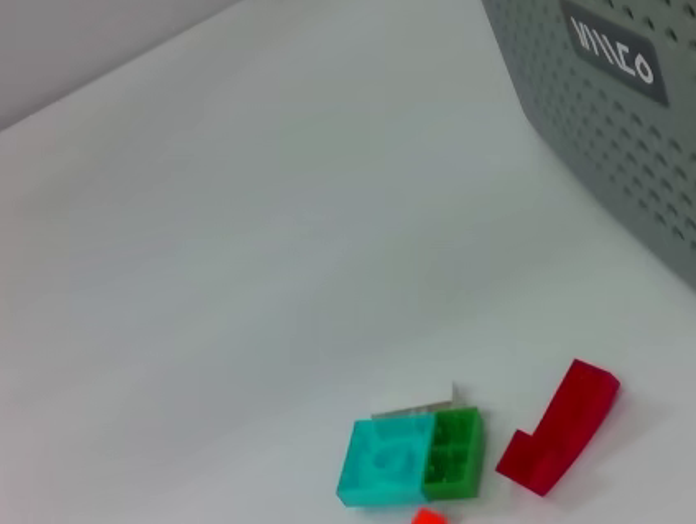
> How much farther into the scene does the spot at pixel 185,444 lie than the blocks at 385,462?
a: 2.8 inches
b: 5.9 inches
a
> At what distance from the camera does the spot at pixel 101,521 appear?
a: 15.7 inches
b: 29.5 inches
a
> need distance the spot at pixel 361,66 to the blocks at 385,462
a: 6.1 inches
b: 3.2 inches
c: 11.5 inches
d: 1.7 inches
c
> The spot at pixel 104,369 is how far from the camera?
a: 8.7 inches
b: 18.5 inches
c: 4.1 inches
b
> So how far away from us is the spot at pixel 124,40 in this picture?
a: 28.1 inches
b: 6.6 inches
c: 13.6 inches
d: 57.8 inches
a
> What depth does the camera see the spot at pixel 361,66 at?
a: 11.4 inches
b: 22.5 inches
b
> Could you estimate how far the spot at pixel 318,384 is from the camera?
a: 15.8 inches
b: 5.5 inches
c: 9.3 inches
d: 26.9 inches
a
